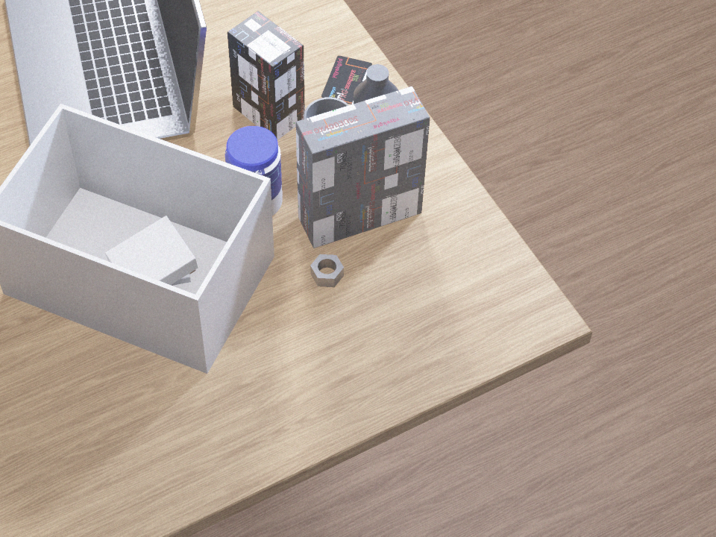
What depth does the camera see the box at (x=267, y=74) at? -> It's about 2.00 metres away.
What depth does the camera see the laptop at (x=110, y=61) at? -> It's about 2.17 metres away.
What depth does the camera see the point at (x=156, y=35) at? -> It's about 2.20 metres away.
What depth does the camera see the point at (x=254, y=531) at? -> It's about 2.77 metres away.
What depth does the camera see the point at (x=411, y=83) at? -> It's about 3.41 metres away.
